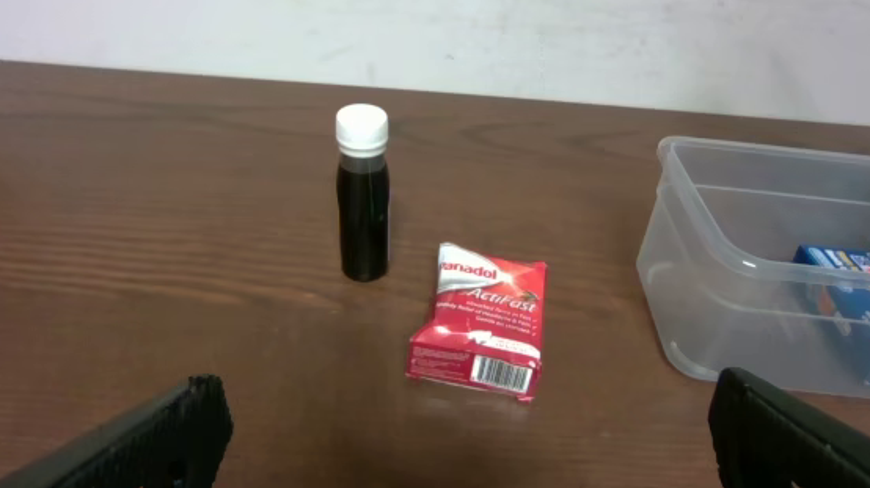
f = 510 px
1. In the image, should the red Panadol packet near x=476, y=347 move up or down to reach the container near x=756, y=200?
up
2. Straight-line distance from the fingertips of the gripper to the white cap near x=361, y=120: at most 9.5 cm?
no
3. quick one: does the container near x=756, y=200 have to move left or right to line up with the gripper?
left
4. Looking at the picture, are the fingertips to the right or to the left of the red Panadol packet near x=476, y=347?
left
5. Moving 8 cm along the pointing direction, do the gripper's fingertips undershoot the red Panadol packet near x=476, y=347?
yes
